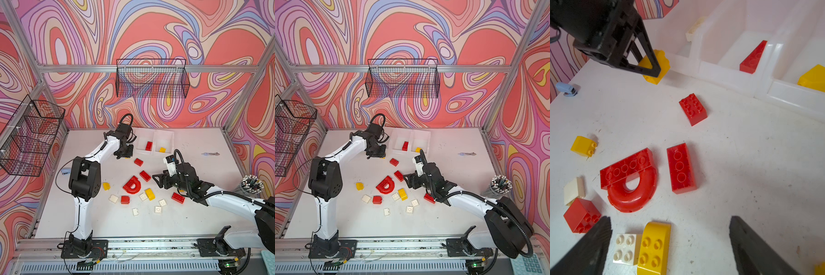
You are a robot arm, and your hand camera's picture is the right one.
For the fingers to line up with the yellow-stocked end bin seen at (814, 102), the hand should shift 17.3 cm right.
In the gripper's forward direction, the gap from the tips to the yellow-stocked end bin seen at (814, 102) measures 12.2 cm.
